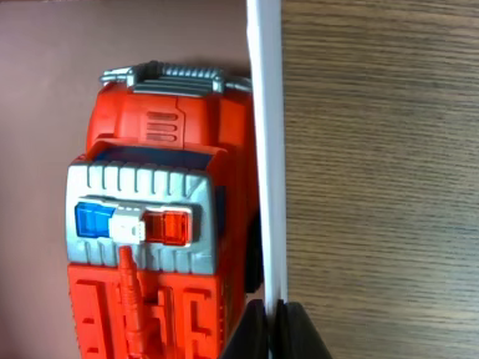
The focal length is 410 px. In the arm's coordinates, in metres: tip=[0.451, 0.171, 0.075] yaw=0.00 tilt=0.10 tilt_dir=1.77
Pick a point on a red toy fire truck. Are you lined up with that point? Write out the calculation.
Red toy fire truck: at (163, 231)
Going straight down, the gripper lands at: (287, 186)
Gap right in the image ≈ -0.032 m
Gap up in the image ≈ 0.012 m (as if seen from straight overhead; perspective puts the point's pixel below the landing spot)
Image right, in the arm's axes = (cos(yaw), sin(yaw)) = (cos(0.00), sin(0.00)) = (1.000, 0.000)
Image up, in the arm's axes = (-sin(yaw), cos(yaw)) = (0.000, 1.000)
Move = gap right · image right + gap up · image up = -0.032 · (1.000, 0.000) + 0.012 · (0.000, 1.000) = (-0.032, 0.012) m
Target = tip + move = (0.451, 0.171) + (-0.032, 0.012) = (0.419, 0.183) m
Length of the move = √((-0.032)² + 0.012²) = 0.034 m
Lined up (within 0.02 m)? 0.034 ≥ 0.02, so no
